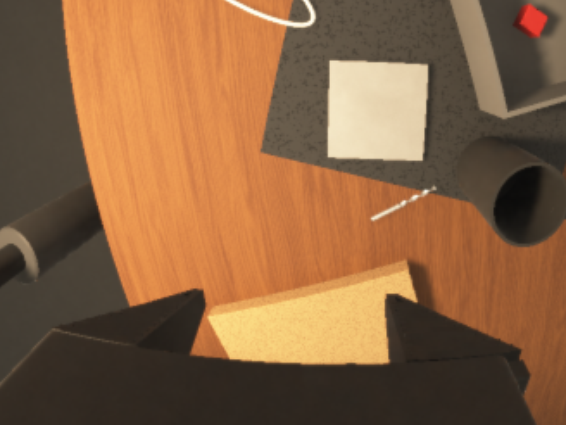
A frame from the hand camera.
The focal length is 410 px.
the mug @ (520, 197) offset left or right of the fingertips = Right: 0.190 metres
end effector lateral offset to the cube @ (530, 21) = Right: 0.190 metres
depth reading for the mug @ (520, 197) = 0.368 metres
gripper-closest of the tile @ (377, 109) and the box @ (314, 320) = The tile
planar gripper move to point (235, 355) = Left: 0.111 metres and down: 0.263 metres
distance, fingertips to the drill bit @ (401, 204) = 0.302 metres
